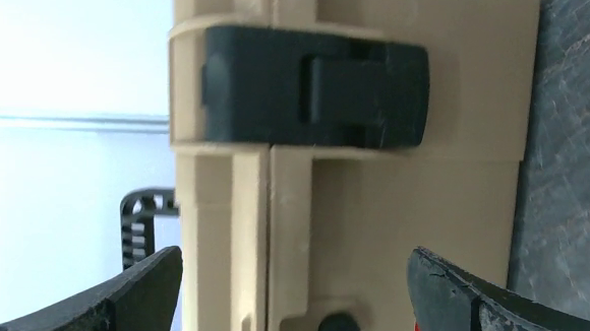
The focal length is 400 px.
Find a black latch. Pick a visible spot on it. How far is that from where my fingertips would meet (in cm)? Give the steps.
Where the fingertips would meet: at (292, 256), depth ~ 14.9 cm
Black latch: at (278, 86), depth ~ 17.4 cm
Ahead = object depth - fingertip depth = 17.4 - 14.9 = 2.5 cm
Right of the fingertips ~ -0.7 cm
Down from the fingertips ~ -7.1 cm
Distance = sqrt(ahead**2 + right**2 + down**2) = sqrt(2.5**2 + (-0.7)**2 + (-7.1)**2) = 7.6 cm
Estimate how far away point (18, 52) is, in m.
0.718
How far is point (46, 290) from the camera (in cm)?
72.7
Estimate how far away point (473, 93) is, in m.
0.229
